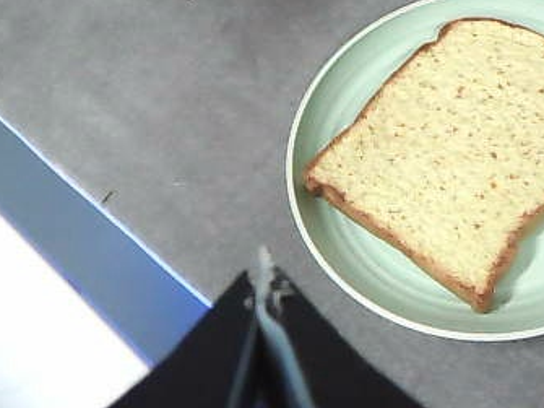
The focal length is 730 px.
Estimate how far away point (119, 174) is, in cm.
46.9
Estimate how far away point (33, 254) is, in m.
0.462
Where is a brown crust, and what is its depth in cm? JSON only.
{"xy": [479, 299], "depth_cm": 34.6}
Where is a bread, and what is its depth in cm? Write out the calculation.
Position in the image: (474, 137)
Opposite edges: (392, 244), (541, 35)
Span in the image = √((541 - 392)² + (244 - 35)²) = 257 px
Real span ≈ 14.1 cm
Depth = focal length · real span / span in the image = 730 · 14.1 / 257 = 40.1 cm
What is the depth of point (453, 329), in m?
0.346
